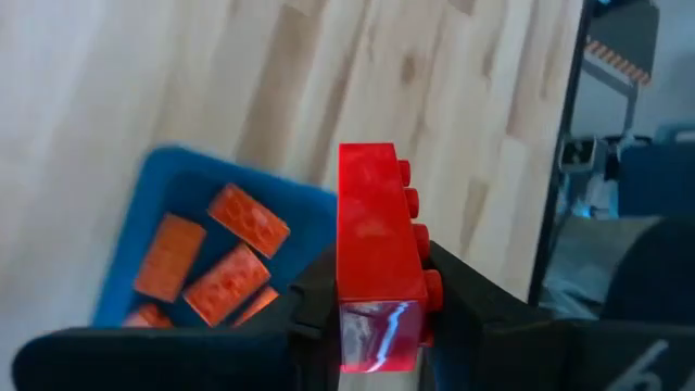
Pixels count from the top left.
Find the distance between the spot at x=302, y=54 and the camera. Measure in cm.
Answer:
34.5 cm.
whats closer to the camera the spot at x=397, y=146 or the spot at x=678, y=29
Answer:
The spot at x=397, y=146 is nearer.
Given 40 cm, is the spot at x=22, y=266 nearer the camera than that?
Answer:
yes
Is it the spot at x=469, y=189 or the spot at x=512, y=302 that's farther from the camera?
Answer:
It would be the spot at x=469, y=189.
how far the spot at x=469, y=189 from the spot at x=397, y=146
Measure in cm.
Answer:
About 11.0 cm.
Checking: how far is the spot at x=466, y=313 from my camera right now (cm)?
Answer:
Depth: 7.2 cm.
